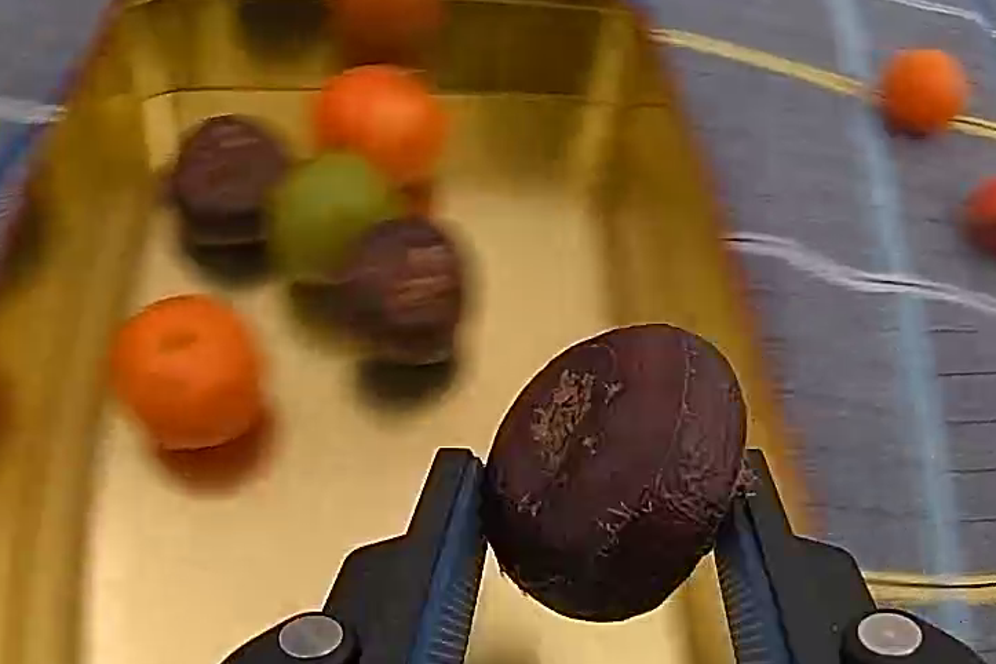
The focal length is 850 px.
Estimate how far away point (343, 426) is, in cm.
20.9
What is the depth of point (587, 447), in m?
0.101
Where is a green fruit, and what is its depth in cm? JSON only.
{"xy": [328, 201], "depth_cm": 21.3}
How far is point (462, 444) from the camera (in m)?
0.214
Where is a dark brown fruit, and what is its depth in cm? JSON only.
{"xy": [610, 475], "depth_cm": 9.8}
